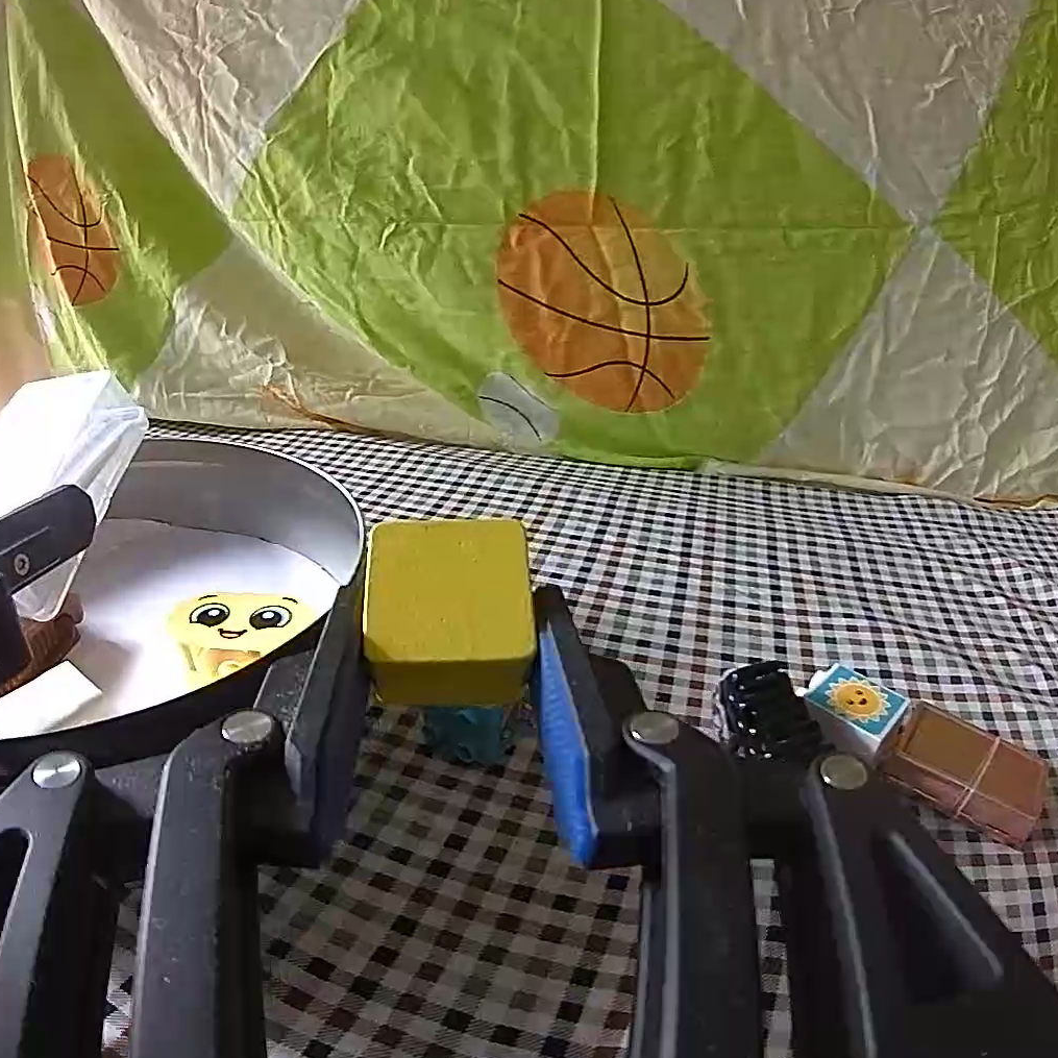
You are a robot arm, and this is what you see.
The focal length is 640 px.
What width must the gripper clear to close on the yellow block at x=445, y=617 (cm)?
2.9
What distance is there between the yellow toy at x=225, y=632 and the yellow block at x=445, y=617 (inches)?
6.2
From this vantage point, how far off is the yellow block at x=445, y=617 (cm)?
10.6
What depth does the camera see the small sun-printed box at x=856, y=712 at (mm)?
181
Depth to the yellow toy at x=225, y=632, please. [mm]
232
